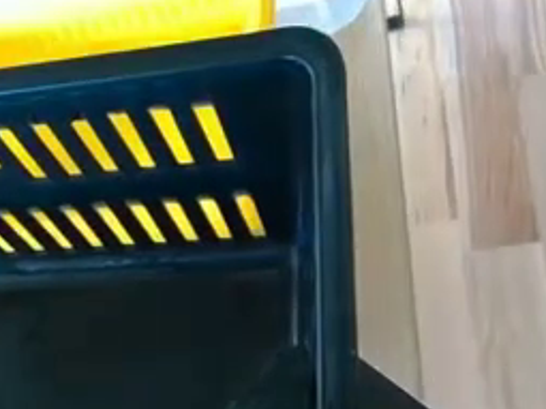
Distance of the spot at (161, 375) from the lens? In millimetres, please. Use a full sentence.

The range from the camera to the spot at (161, 375) is 154 mm.

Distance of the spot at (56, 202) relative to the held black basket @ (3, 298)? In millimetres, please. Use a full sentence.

From the held black basket @ (3, 298) to the spot at (56, 202) it is 34 mm.

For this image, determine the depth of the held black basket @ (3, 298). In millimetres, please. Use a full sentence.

Relative to the camera, the held black basket @ (3, 298) sits at a depth of 179 mm.

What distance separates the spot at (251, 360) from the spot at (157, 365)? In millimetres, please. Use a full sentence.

From the spot at (251, 360) to the spot at (157, 365) it is 22 mm.

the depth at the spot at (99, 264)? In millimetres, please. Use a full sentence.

The spot at (99, 264) sits 179 mm from the camera.

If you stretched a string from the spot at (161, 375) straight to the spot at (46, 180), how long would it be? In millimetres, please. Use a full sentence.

Measured in 3D, the distance from the spot at (161, 375) to the spot at (46, 180) is 52 mm.

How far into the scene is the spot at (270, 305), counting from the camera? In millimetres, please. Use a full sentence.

From the lens, the spot at (270, 305) is about 158 mm away.

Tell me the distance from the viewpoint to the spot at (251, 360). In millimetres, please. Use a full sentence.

Along the camera's viewing axis, the spot at (251, 360) is 151 mm out.

